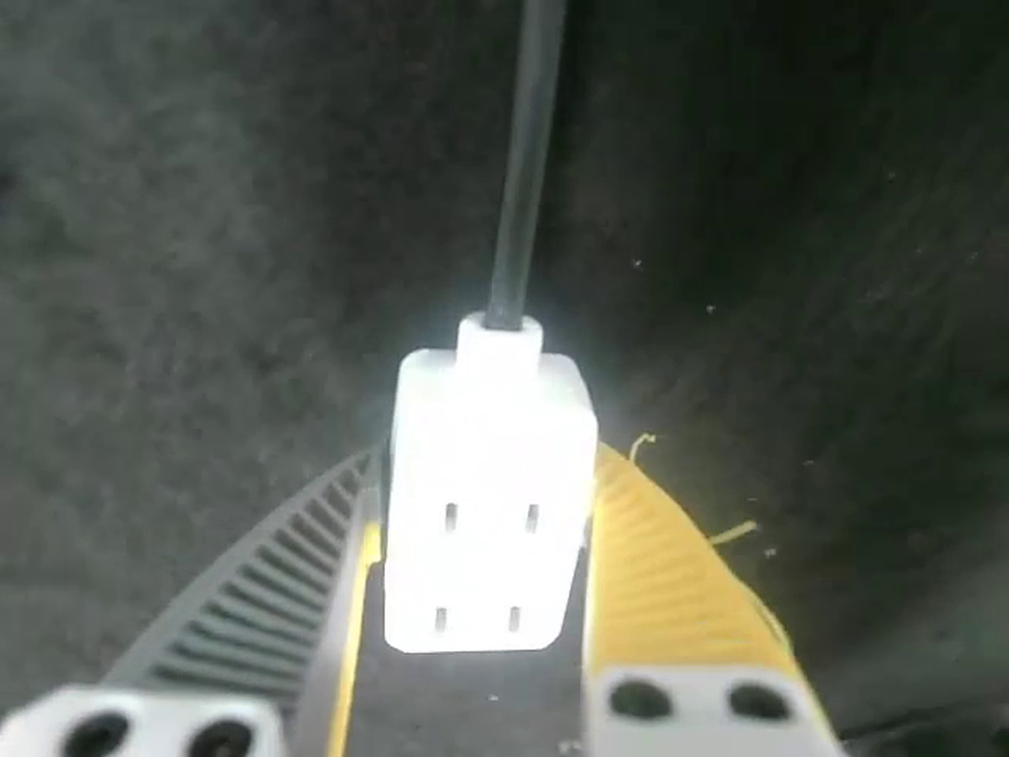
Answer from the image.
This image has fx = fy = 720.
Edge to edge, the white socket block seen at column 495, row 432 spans 33 mm.
